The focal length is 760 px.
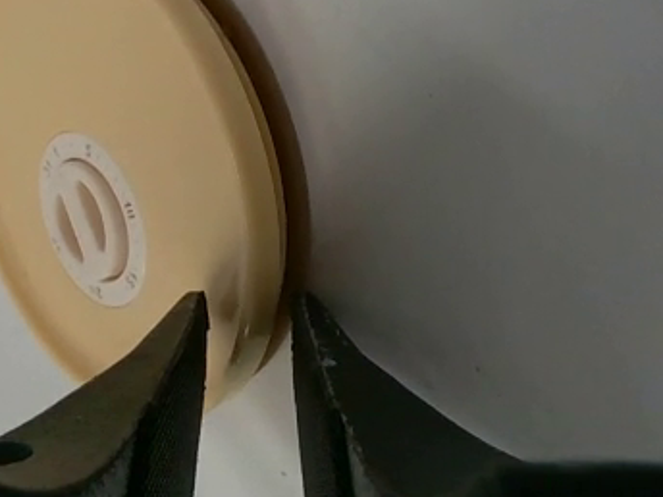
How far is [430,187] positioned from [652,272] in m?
0.035

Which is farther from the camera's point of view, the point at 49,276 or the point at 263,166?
the point at 49,276

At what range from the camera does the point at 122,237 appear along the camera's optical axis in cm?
16.6

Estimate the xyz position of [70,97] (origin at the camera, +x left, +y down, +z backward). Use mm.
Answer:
(58, -34, -162)

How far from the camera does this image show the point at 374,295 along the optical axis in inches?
5.49

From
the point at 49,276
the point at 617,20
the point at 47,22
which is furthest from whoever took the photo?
the point at 49,276

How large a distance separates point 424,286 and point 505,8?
4.8cm

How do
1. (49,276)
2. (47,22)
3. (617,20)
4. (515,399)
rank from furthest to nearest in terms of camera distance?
(49,276)
(47,22)
(515,399)
(617,20)

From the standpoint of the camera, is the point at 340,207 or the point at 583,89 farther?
the point at 340,207

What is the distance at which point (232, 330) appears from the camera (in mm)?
146

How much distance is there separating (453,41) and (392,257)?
40mm

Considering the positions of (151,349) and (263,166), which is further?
(263,166)

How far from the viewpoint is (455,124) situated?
0.382ft

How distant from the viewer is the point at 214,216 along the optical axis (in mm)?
140

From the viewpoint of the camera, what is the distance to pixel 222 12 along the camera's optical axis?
140mm

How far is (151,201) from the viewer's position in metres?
0.154

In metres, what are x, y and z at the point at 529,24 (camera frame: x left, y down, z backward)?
(-0.027, -0.031, -0.104)

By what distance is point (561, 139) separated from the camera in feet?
0.349

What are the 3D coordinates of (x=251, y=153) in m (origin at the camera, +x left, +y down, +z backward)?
(0.014, -0.017, -0.132)

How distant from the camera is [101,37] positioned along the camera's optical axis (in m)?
0.147

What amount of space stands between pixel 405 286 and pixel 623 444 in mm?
41

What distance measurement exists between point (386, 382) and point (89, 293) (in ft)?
0.348

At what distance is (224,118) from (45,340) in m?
0.104
